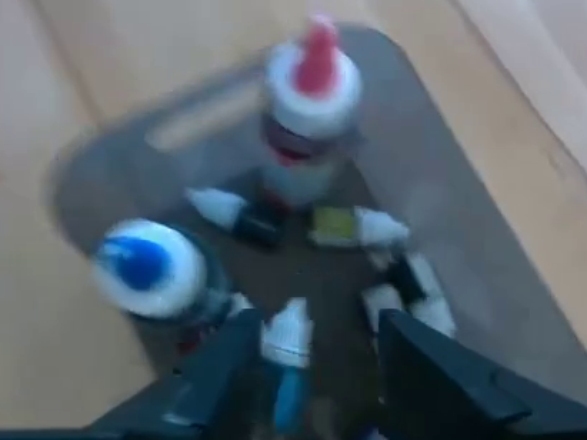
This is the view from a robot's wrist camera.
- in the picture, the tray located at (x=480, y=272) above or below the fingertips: above
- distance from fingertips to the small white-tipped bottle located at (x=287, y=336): 105 millimetres
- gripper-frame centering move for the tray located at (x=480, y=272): 92 millimetres right, then 37 millimetres down
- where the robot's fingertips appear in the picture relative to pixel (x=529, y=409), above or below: above
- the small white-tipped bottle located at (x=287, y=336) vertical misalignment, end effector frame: 53 millimetres down
